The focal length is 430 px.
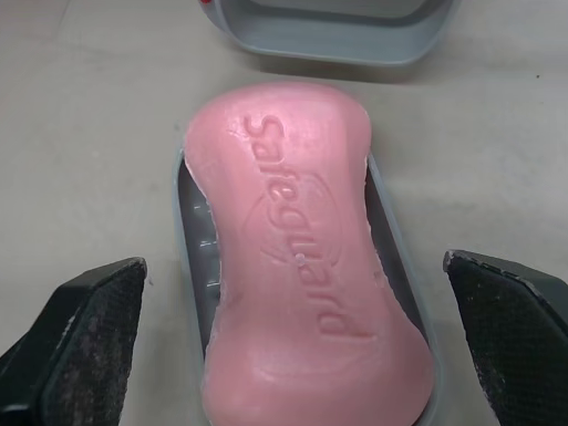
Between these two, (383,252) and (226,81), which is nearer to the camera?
(383,252)

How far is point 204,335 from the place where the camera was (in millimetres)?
106

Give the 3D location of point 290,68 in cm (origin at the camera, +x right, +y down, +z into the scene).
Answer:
(0.2, -4.8, 14.7)

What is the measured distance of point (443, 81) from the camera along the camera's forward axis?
146mm

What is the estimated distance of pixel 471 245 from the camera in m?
0.120

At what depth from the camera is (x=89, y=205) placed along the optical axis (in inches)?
4.82

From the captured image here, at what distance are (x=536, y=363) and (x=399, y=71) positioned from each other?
0.343 ft

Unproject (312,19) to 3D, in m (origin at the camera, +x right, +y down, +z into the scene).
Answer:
(0.009, -0.062, 0.143)

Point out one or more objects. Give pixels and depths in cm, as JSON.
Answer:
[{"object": "pink soap bar", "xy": [299, 281], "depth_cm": 8.7}, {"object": "grey drainer tray", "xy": [190, 238], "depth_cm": 11.8}]

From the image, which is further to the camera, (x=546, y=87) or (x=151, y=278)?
(x=546, y=87)

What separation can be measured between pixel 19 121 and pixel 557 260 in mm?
164

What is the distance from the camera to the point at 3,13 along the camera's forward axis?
0.506 feet

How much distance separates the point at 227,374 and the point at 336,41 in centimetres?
10.8

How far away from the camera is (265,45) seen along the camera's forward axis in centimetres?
13.9

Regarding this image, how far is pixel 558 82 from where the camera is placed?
0.482 feet

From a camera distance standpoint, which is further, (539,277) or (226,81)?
(226,81)

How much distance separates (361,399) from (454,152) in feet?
0.277

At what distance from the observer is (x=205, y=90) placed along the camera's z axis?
0.142 m
